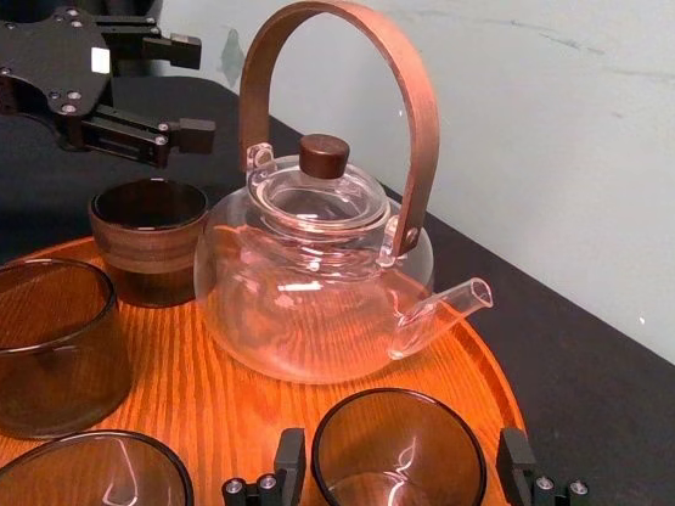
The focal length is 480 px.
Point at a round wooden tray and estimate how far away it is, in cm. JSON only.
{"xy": [221, 414], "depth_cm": 24.9}
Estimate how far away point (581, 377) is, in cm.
32.1
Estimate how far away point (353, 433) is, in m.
0.20
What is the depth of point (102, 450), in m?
0.17
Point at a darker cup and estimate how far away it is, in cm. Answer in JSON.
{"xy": [135, 248], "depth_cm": 27.2}
